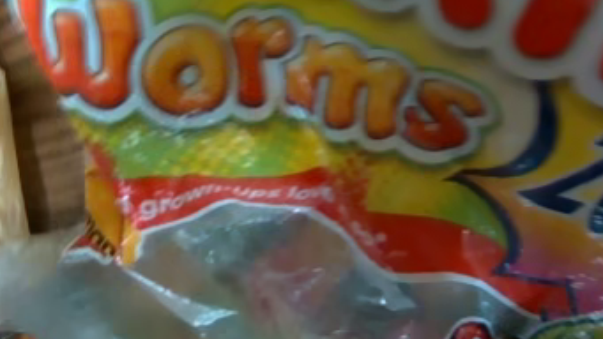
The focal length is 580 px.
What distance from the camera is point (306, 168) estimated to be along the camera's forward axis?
0.243 feet

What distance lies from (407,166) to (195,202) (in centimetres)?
2.8

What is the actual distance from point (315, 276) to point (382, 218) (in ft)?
0.04

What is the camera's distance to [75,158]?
132 mm

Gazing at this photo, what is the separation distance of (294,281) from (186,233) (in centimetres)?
1.7

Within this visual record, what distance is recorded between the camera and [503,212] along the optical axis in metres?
0.08

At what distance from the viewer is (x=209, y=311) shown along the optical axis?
0.09 metres

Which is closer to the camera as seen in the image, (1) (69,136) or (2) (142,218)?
(2) (142,218)

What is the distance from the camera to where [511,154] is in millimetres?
73

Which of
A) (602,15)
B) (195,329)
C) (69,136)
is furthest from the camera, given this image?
(69,136)

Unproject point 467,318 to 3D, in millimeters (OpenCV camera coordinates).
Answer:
(23, 21, 84)

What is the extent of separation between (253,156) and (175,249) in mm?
19

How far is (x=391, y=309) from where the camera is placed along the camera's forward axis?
0.274 feet

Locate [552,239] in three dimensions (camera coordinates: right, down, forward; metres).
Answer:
(0.033, 0.009, 0.078)

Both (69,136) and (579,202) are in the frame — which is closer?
(579,202)

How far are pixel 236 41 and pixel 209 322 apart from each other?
0.04 m

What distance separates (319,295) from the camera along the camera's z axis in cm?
8.4

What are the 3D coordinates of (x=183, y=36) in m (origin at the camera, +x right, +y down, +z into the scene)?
(-0.014, -0.015, 0.064)

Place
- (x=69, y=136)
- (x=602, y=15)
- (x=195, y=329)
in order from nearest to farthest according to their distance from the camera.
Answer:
(x=602, y=15) → (x=195, y=329) → (x=69, y=136)

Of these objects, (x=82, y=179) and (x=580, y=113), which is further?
(x=82, y=179)

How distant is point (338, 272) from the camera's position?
0.267 feet

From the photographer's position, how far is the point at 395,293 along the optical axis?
0.08m

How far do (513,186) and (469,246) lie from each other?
10mm
